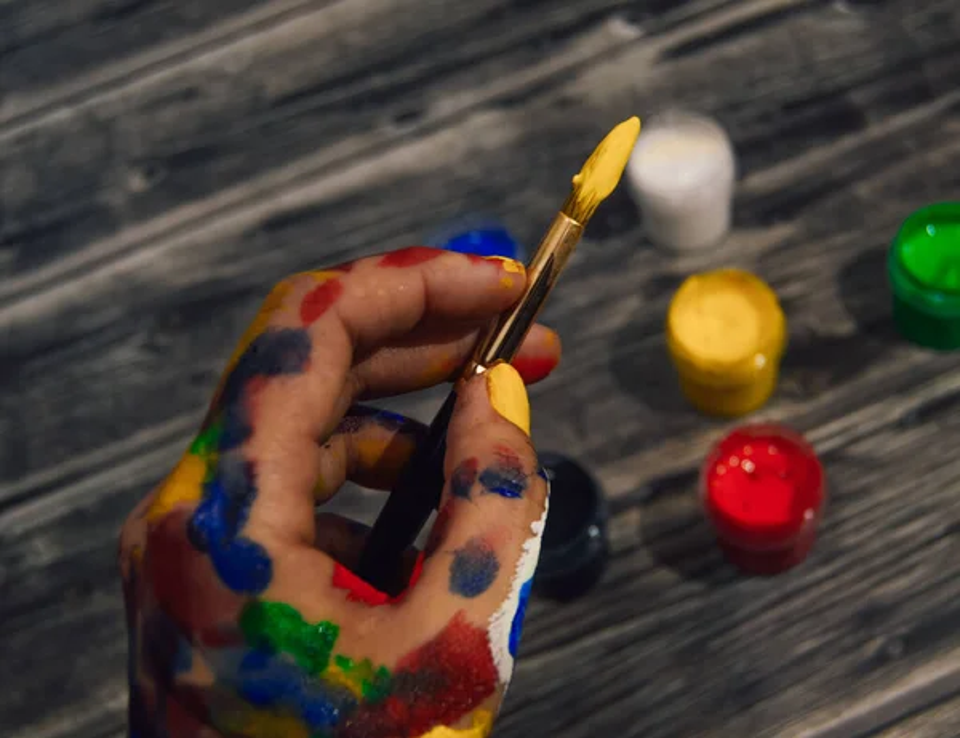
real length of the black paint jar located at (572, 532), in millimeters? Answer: 37
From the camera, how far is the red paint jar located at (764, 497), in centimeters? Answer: 46.0
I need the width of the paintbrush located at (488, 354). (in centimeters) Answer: 0.8
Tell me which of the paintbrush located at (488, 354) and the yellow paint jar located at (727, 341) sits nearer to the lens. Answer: paintbrush
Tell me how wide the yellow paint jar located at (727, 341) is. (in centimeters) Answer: 3.3
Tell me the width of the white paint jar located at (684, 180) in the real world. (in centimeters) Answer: 3.1
